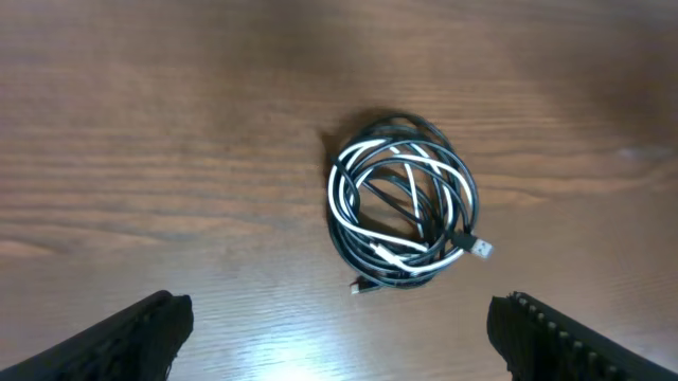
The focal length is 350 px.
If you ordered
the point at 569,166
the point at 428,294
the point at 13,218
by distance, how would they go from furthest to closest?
1. the point at 569,166
2. the point at 428,294
3. the point at 13,218

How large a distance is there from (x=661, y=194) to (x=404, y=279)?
349mm

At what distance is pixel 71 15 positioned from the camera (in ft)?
0.85

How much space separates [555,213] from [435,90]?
184 millimetres

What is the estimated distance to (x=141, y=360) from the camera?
3.19 inches

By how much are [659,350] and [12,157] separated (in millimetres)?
651

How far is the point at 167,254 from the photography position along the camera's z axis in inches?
10.57

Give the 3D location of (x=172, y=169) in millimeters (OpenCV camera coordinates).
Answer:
(-134, -17, 272)

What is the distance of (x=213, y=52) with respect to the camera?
0.929ft

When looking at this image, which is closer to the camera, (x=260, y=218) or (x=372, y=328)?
(x=260, y=218)

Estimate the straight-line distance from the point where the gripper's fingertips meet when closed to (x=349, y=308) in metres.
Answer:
0.22

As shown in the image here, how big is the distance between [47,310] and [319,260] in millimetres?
203

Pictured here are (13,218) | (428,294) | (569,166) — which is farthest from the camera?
(569,166)

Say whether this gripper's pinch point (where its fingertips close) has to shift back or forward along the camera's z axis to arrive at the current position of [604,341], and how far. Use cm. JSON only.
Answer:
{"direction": "back", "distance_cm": 2.7}

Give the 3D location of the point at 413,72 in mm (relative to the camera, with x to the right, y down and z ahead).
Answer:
(69, -113, 327)

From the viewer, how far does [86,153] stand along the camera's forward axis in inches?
10.12

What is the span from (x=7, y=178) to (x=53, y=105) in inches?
2.40

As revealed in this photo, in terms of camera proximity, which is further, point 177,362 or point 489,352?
point 489,352

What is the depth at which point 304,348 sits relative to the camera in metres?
0.29

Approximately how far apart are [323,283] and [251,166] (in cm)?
11.7

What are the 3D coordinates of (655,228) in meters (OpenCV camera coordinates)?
(0.364, 0.043, 0.396)

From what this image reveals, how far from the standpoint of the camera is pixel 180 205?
27.2cm

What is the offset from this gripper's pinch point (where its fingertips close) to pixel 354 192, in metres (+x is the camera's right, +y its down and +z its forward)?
(0.011, -0.033, 0.182)

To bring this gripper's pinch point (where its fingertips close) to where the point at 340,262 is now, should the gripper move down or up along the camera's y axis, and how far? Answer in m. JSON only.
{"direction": "down", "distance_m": 0.029}

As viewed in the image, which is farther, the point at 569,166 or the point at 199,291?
the point at 569,166

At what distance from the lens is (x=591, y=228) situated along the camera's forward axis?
0.37 m

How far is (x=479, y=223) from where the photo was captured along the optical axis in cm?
33.8
